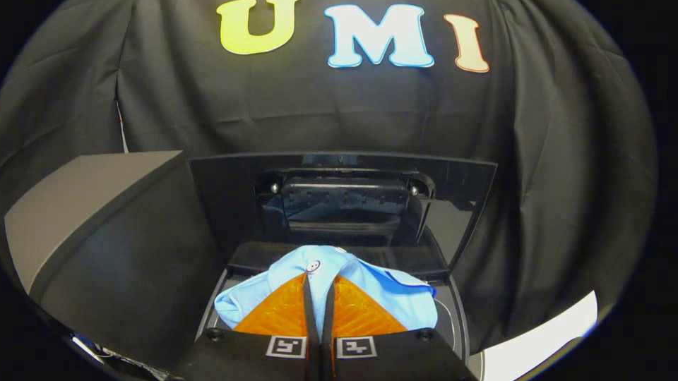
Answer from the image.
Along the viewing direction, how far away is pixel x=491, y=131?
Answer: ~75 cm.
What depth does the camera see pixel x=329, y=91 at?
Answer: ~69 cm.
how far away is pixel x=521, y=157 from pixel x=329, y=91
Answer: ~72 cm.
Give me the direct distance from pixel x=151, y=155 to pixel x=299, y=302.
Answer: ~32 cm.
